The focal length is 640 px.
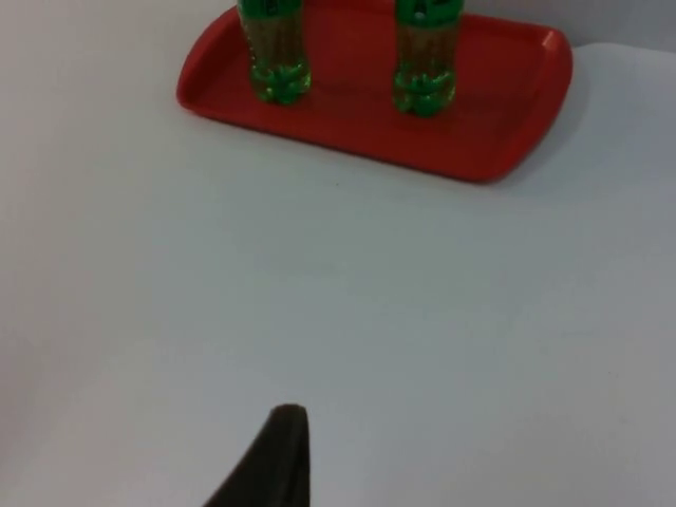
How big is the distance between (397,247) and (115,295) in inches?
8.98

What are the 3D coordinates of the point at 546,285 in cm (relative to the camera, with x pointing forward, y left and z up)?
(49.0, -15.9, -1.1)

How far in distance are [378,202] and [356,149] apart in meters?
0.070

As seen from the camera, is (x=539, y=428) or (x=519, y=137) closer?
(x=539, y=428)

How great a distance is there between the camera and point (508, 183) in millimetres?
566

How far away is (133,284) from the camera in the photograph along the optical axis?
0.517m

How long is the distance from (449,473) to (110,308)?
283 mm

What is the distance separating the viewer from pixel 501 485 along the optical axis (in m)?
0.394

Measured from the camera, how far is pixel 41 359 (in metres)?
0.476

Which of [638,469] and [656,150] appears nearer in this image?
[638,469]

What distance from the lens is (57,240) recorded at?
0.555 meters

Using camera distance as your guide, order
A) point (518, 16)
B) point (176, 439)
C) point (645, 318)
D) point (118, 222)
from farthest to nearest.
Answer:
point (518, 16) > point (118, 222) > point (645, 318) > point (176, 439)

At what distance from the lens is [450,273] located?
0.504 m

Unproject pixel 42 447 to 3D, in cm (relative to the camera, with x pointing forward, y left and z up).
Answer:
(43.0, 19.4, -11.6)

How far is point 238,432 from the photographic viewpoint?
1.401 feet

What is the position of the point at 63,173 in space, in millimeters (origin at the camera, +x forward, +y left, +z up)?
(612, 257, 93)

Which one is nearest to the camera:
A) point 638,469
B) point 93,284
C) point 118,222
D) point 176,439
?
point 638,469

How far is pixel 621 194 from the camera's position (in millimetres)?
548

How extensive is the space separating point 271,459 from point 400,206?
476 mm

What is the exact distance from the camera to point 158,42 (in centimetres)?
75.8

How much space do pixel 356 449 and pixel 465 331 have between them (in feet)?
0.394

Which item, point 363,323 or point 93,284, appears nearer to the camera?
point 363,323

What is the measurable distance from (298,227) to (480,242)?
0.152 meters
